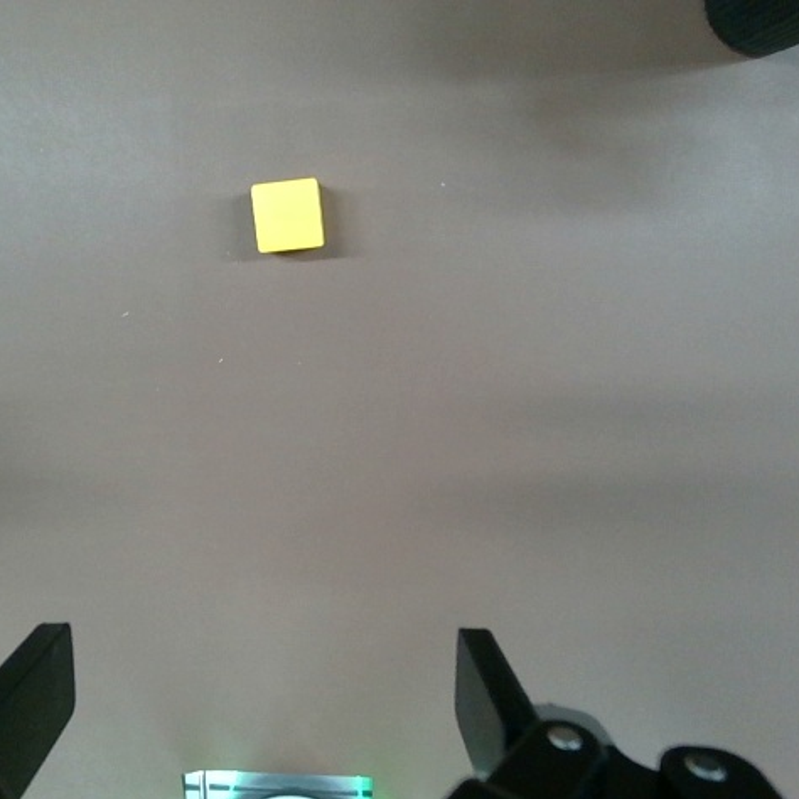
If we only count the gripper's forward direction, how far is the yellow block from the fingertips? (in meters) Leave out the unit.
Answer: 0.344
